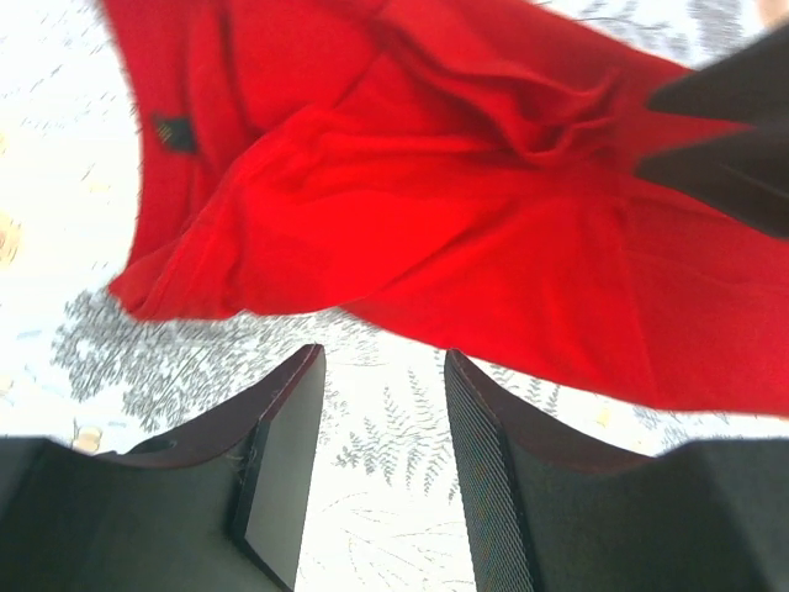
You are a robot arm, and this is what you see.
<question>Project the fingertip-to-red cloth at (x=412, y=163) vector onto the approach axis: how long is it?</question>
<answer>approx. 135 millimeters</answer>
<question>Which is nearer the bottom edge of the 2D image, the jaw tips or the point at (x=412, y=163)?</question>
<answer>the jaw tips</answer>
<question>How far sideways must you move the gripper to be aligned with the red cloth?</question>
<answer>right: 15 millimeters</answer>
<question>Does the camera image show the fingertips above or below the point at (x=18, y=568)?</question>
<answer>above</answer>
